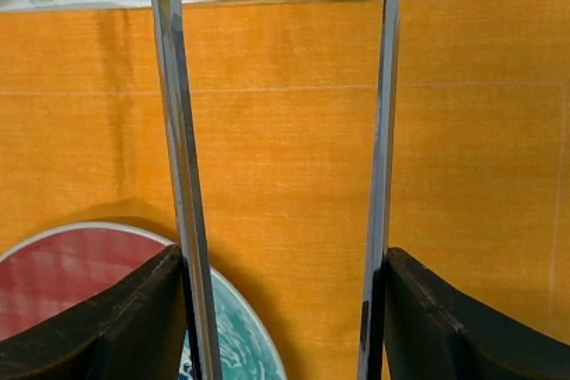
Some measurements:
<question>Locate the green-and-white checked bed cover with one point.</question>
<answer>I can't tell, because I don't see any green-and-white checked bed cover.</answer>
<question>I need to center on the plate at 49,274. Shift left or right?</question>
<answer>With respect to the fingers, the plate at 49,274 is located on the left.</answer>
